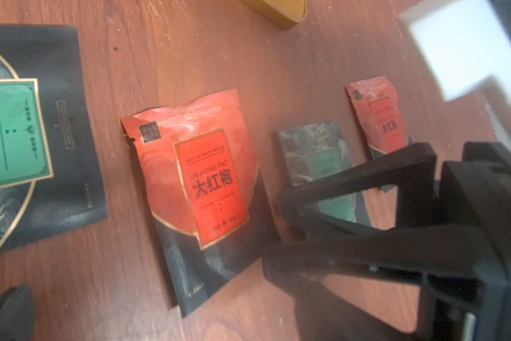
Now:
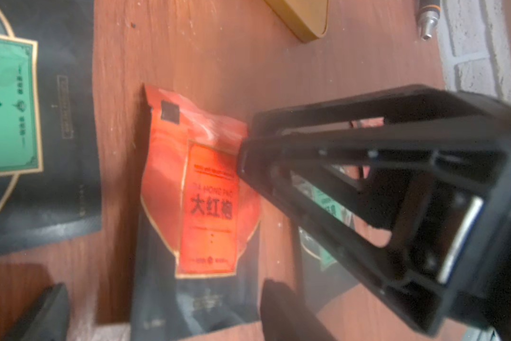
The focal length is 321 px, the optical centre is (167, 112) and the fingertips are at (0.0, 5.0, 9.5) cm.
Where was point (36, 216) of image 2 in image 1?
[53, 212]
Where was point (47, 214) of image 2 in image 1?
[62, 209]
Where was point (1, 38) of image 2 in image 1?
[9, 81]
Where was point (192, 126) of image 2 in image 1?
[173, 131]
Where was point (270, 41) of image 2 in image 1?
[249, 34]
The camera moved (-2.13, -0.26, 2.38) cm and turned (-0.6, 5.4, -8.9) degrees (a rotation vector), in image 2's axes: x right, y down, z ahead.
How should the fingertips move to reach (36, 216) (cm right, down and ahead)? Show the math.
In image 1: (53, 212)
Lens distortion: small
Corrected for the turn = (53, 212) rotated by (0.6, -5.4, 8.9) degrees = (3, 190)
Shift in x = 3 − 36 = -33 px
Pixels from centre = 3 − 167 = -164 px
Depth = (focal length × move right − pixels from centre × move ahead) ÷ shift = (321 × (-2.13) − (-164) × 2.38) ÷ (-33) = (-683.73 − (-390.32)) ÷ (-33) = -293.41 ÷ (-33) = 8.9 cm
Right of the camera ≈ -3.6 cm
Down from the camera ≈ 2.7 cm
From the fingertips = (right, down, depth) − fingertips = (-3.6, 2.7, 8.9) − (0.0, 5.0, 9.5) = (-3.6, -2.3, -0.6) cm
Would the fingertips close on that exact spot? no
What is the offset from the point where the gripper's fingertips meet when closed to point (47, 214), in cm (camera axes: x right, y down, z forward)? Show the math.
In image 1: (62, 209)
Lens distortion: small
Corrected for the turn = (62, 209) rotated by (0.6, -5.4, 8.9) degrees = (14, 189)
Shift in x = 14 − 47 = -33 px
Pixels from centre = 14 − 167 = -153 px
Depth = (focal length × move right − pixels from centre × move ahead) ÷ shift = (321 × (-2.13) − (-153) × 2.38) ÷ (-33) = (-683.73 − (-364.14)) ÷ (-33) = -319.59 ÷ (-33) = 9.7 cm
Right of the camera ≈ -3.6 cm
Down from the camera ≈ 2.9 cm
From the fingertips = (right, down, depth) − fingertips = (-3.6, 2.9, 9.7) − (0.0, 5.0, 9.5) = (-3.6, -2.1, 0.2) cm
Would the fingertips close on that exact spot? no
